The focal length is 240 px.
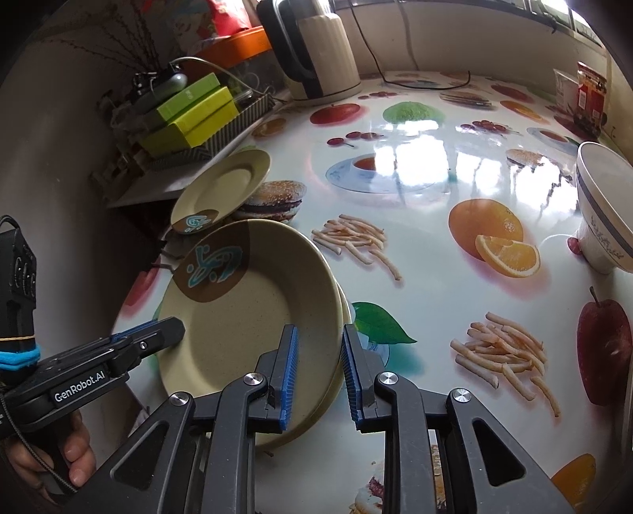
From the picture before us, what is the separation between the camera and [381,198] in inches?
7.74

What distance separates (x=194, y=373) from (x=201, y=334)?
0.03 m

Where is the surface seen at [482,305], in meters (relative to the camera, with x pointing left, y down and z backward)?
(-0.103, 0.023, -0.124)

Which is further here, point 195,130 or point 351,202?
point 195,130

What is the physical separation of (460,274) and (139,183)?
2.596 ft

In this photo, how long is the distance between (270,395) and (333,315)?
0.06 m

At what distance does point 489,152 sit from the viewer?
189mm

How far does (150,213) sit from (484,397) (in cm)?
105.2

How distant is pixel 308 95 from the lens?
1.177ft

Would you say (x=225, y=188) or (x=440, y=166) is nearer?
(x=440, y=166)

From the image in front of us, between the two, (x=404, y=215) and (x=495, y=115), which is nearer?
(x=404, y=215)

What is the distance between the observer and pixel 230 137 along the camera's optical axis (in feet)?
1.33

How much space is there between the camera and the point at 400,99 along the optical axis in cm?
30.6

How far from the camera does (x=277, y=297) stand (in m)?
0.15

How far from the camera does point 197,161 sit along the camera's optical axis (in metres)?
0.41

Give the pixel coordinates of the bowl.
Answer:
[605, 213]

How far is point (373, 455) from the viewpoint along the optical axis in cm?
10.0

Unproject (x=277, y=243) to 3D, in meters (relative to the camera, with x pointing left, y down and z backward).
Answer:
(0.024, -0.016, -0.152)
